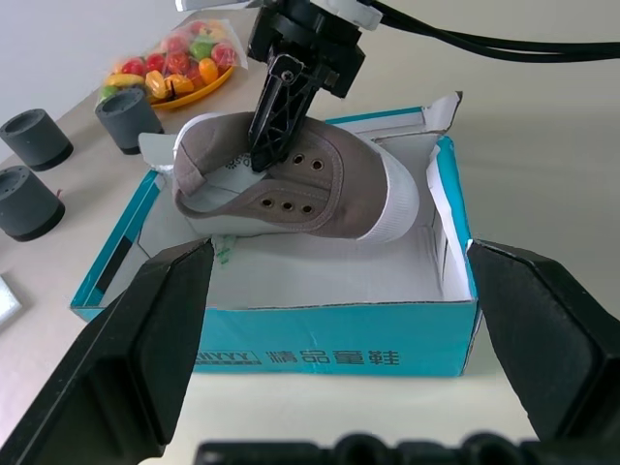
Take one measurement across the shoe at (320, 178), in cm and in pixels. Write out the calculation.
True span ≈ 14.6 cm
Endpoints: (175, 157), (416, 192)
Apparent span = √((416 − 175)² + (192 − 157)²) = 244 px
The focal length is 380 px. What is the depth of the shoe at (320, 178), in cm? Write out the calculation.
Depth = focal length × true span / apparent span = 380 × 14.6 / 244 = 22.7 cm
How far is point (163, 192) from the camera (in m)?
0.28
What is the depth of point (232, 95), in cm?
51.9
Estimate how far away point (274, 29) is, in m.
0.19
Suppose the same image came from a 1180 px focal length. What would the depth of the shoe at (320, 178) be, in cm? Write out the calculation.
Depth = focal length × true span / apparent span = 1180 × 14.6 / 244 = 70.6 cm
